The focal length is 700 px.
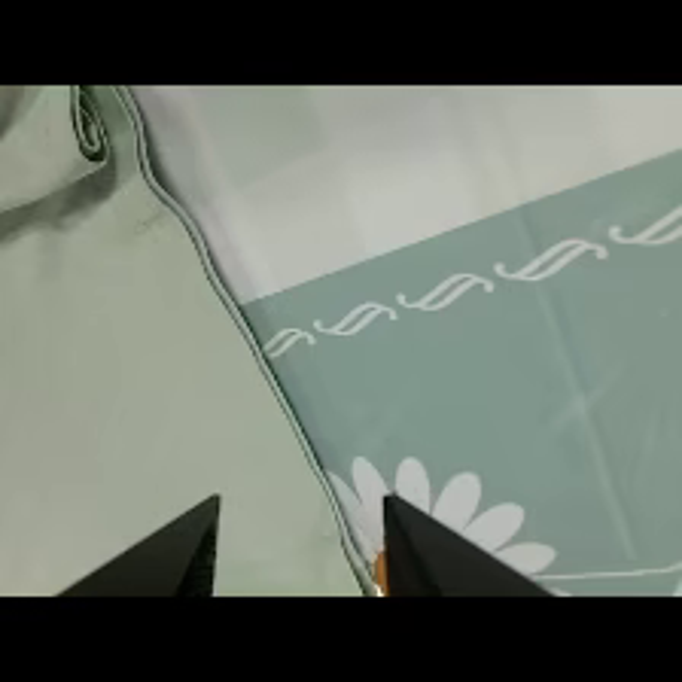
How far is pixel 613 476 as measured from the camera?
24.2 cm

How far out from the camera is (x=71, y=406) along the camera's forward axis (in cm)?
34.6

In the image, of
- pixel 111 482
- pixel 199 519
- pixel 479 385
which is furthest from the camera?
pixel 111 482

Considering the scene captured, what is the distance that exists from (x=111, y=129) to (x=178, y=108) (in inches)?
1.29

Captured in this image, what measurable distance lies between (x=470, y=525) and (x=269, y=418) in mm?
92

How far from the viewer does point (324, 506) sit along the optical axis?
303 mm

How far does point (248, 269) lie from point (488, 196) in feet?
0.308

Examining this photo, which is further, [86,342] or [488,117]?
[86,342]

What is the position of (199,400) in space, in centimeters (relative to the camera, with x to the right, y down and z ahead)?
(-4.3, 0.9, 30.8)

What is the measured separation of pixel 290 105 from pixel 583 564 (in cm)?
19.6

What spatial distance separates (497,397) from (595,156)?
8.5 centimetres

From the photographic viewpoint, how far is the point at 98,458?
1.160 ft

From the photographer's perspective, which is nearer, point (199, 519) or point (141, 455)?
point (199, 519)

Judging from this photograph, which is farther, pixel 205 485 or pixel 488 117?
pixel 205 485

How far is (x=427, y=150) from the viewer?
0.220 metres

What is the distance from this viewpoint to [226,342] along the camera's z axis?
28.7 centimetres

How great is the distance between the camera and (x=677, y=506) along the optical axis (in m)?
0.238

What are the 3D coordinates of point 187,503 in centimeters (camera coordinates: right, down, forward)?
(-5.3, 6.1, 33.9)

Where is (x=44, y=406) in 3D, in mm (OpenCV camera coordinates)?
(-128, 14, 355)

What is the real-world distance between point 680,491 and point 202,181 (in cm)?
19.9

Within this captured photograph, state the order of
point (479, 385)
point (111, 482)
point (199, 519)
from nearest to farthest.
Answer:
point (199, 519)
point (479, 385)
point (111, 482)

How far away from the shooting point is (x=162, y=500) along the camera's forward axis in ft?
1.137

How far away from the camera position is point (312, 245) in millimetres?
251
